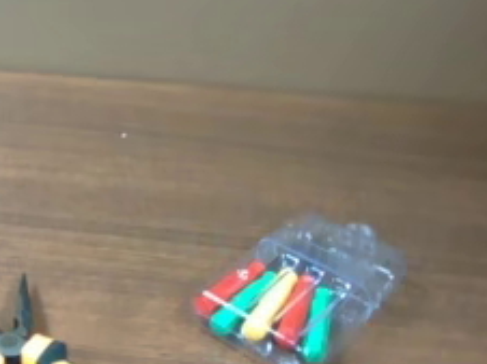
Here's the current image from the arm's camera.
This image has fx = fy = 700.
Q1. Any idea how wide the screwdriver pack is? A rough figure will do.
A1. 73 mm

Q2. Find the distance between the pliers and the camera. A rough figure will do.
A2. 320 mm

